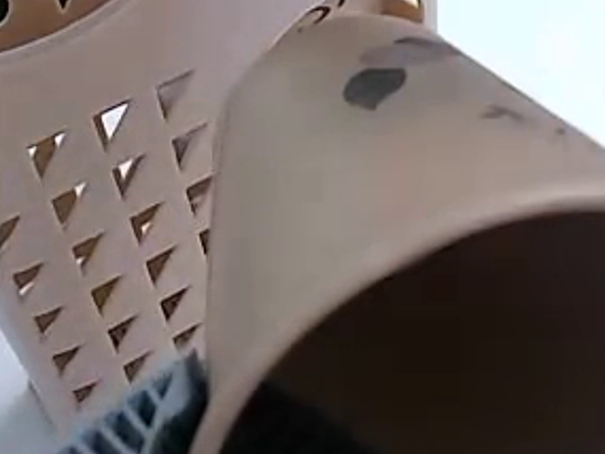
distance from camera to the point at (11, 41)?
10.3 inches.
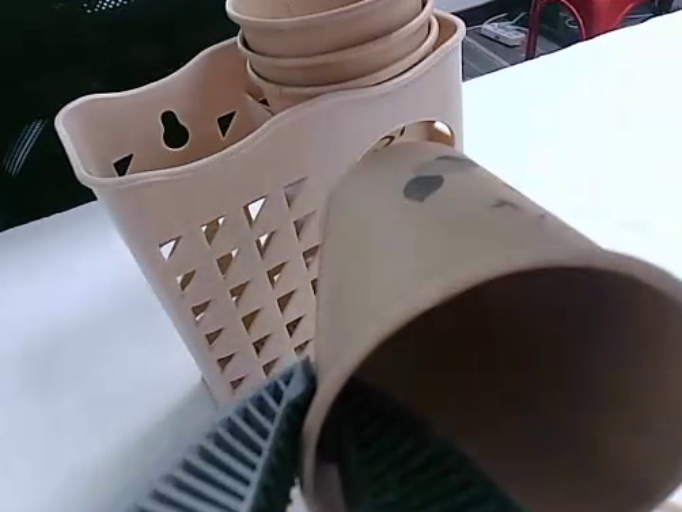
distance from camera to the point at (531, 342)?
6.3 inches.
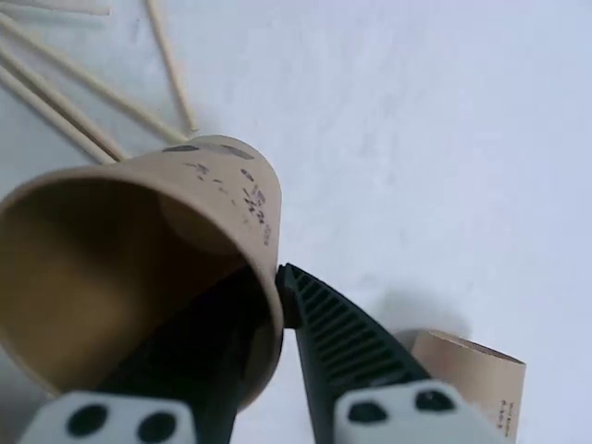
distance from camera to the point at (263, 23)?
8.4 inches.
